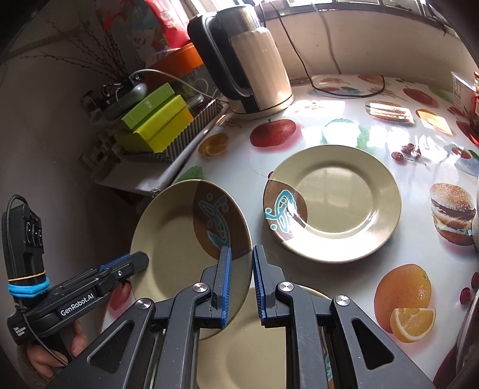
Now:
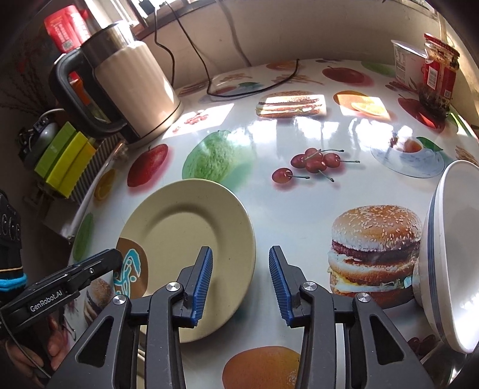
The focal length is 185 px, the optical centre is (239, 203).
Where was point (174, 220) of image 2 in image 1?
[328, 172]
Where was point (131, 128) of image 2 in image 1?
[255, 99]
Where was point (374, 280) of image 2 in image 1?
[454, 226]
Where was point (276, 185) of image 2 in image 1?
[394, 161]
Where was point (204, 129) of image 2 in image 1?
[325, 116]
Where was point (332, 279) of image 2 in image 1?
[434, 220]
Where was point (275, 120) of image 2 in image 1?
[382, 120]
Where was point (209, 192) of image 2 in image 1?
[358, 155]
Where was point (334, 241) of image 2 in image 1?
[432, 199]
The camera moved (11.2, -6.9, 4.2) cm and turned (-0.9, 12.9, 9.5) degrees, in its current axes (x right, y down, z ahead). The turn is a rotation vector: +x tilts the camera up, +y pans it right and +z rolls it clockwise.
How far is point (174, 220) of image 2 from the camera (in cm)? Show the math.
Same point in image 1: (328, 172)
Lens distortion: too large to triangulate
Depth by eye ~ 16.8 cm
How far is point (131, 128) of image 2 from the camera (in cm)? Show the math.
Same point in image 1: (255, 99)
Lens distortion: too large to triangulate
Depth by eye ~ 25.6 cm
